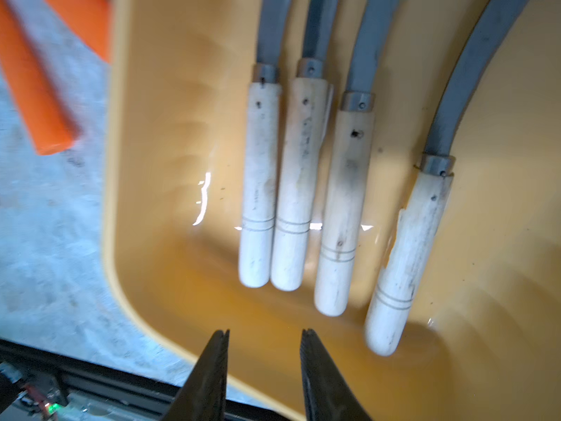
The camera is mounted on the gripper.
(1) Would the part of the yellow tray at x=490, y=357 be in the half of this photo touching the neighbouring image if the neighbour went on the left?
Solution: no
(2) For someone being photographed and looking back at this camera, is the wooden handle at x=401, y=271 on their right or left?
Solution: left
